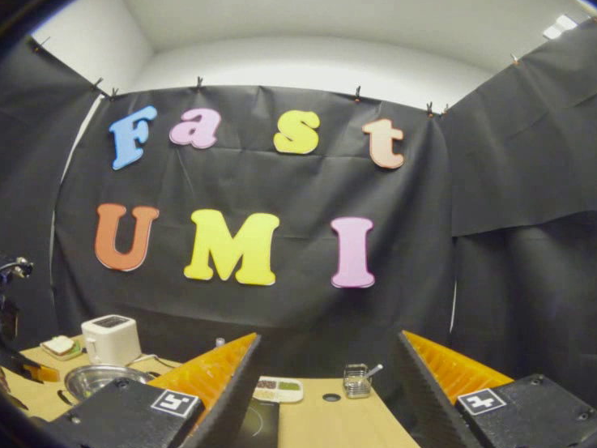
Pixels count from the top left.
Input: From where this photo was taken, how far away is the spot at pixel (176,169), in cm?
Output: ~112.2cm.
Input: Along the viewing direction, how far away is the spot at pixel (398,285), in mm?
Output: ~971mm.
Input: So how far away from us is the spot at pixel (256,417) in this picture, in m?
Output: ~0.446m.
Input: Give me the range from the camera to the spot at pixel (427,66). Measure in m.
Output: ~2.194m.
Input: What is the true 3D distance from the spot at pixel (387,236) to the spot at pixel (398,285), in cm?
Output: ~23.0cm.
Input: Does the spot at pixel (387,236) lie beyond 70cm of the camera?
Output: Yes.
